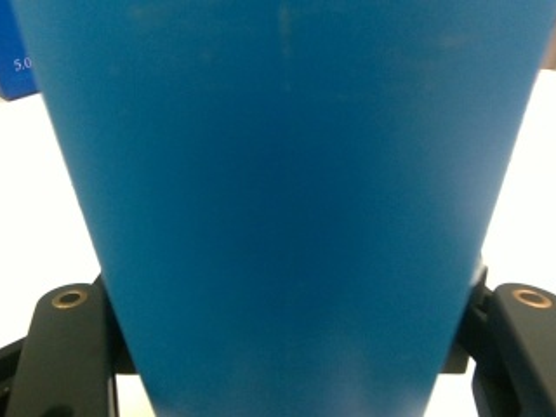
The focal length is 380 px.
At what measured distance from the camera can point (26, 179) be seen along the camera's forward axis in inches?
10.79

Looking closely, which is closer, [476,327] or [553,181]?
[476,327]

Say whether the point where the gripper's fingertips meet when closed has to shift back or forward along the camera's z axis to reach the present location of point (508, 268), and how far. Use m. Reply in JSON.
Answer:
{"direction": "forward", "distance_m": 0.095}

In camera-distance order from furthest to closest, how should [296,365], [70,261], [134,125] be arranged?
[70,261] → [296,365] → [134,125]

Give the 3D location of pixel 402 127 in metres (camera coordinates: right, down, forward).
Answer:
(0.014, -0.009, 0.046)

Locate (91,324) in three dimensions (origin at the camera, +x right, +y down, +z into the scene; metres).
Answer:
(-0.035, 0.021, 0.067)

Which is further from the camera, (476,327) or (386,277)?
(476,327)

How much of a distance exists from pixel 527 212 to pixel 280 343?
23.5 centimetres

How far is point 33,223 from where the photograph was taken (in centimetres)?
23.3

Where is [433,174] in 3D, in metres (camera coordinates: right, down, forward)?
(0.020, -0.004, 0.050)

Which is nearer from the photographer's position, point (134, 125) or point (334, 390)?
point (134, 125)

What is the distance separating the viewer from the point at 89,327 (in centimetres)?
6.6

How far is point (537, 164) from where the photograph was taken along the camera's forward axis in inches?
11.25

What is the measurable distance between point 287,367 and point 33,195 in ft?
0.868

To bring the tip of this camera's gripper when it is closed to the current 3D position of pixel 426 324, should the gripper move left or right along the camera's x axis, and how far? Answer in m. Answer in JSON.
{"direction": "right", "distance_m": 0.027}

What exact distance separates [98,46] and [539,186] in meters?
0.294

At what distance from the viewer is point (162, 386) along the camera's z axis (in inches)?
2.89

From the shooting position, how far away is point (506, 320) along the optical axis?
0.237ft

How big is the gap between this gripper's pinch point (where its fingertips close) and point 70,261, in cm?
15.1

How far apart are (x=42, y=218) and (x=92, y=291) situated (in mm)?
200

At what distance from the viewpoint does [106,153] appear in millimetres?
48

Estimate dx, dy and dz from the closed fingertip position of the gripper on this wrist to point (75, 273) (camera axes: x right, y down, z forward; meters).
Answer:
(-0.110, 0.029, 0.085)

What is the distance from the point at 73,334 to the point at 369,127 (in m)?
0.060

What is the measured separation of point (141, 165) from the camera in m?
0.047

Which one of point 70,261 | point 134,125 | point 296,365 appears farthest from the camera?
point 70,261

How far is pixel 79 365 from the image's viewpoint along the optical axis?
5.8 centimetres
